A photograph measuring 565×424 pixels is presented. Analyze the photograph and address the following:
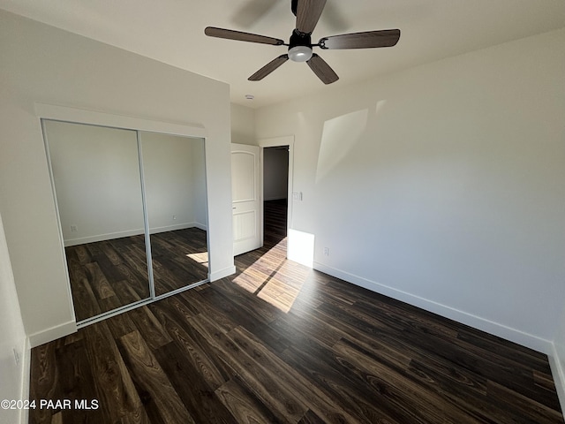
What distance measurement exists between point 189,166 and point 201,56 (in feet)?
4.00

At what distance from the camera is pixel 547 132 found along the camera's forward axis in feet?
5.98

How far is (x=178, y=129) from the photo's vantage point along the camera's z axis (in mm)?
2553

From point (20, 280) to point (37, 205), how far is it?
0.65 meters

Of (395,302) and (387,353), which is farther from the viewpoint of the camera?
(395,302)

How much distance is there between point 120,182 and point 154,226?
593 mm

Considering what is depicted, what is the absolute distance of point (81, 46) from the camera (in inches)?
75.8

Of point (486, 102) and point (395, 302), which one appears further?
point (395, 302)

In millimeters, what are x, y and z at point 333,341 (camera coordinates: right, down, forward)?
(485, 1236, 2088)

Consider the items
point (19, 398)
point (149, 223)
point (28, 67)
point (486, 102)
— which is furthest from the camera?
point (149, 223)

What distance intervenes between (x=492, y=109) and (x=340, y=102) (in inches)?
62.5

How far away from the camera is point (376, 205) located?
2.82 metres

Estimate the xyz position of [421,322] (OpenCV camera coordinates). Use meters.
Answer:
(1.51, 1.20, 2.37)

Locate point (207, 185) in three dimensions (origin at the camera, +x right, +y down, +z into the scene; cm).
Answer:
(-101, -35, 292)

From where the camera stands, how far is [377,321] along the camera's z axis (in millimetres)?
2389

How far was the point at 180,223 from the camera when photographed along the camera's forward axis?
2.86 meters

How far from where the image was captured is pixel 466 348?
2041mm

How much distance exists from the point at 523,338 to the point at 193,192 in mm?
3827

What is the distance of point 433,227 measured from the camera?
2430mm

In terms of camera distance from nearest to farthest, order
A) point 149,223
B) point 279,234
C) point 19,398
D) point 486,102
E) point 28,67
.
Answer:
point 19,398, point 28,67, point 486,102, point 149,223, point 279,234

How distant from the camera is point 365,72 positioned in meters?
2.53

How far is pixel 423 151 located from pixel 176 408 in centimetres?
316

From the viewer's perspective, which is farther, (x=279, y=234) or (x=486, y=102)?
(x=279, y=234)
